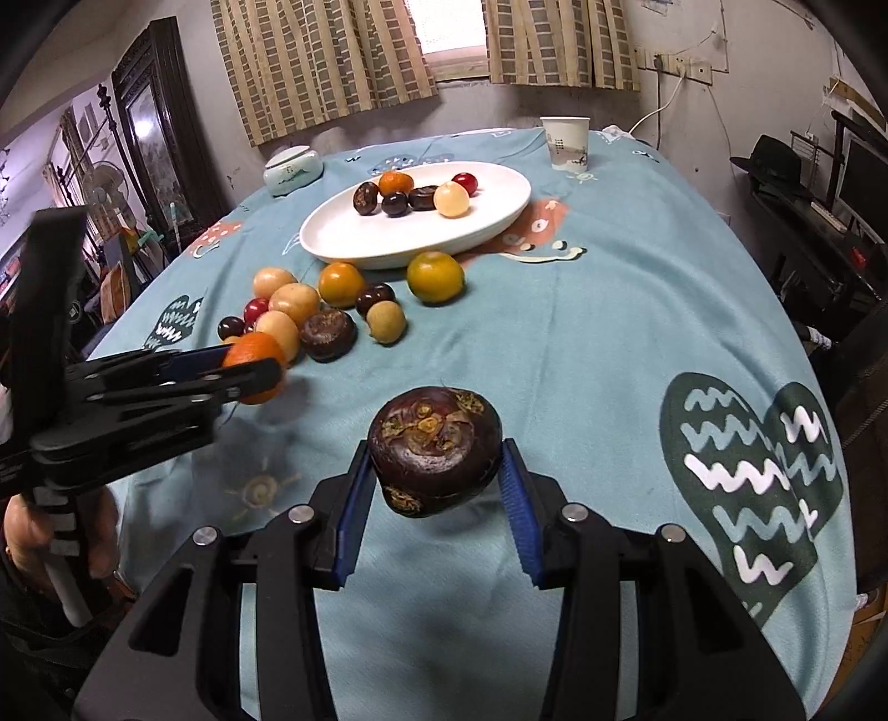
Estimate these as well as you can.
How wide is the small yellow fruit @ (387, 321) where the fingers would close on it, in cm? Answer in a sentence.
The physical width of the small yellow fruit @ (387, 321) comes out to 2.5 cm.
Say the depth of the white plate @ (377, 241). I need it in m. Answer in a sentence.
From the viewpoint of this photo, the white plate @ (377, 241) is 0.339 m away.
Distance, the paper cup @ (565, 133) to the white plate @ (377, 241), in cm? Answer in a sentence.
The distance from the paper cup @ (565, 133) to the white plate @ (377, 241) is 30.4 cm.
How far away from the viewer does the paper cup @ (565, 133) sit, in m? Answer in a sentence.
The paper cup @ (565, 133) sits 0.369 m from the camera.
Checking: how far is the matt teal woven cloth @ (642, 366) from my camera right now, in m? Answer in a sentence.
The matt teal woven cloth @ (642, 366) is at a depth of 0.177 m.
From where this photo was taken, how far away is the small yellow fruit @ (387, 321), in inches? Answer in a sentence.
Looking through the camera, the small yellow fruit @ (387, 321) is about 8.9 in away.
